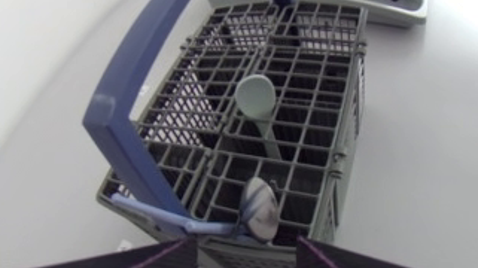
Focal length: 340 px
> Does the metal spoon at (259, 204) measure under 0.31 inches across? Write 1 for yes and 0 for no.
0
> Ignoring horizontal offset, is the pale green spoon at (255, 96) down or up from the metal spoon at (259, 204) in the frame?
Up
